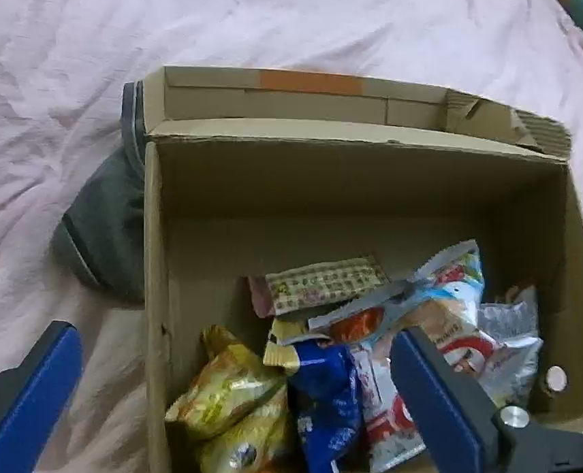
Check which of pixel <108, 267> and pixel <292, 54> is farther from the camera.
pixel <292, 54>
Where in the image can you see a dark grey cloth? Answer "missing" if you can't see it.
<102, 227>
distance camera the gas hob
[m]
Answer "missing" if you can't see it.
missing
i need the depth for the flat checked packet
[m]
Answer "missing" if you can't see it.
0.27
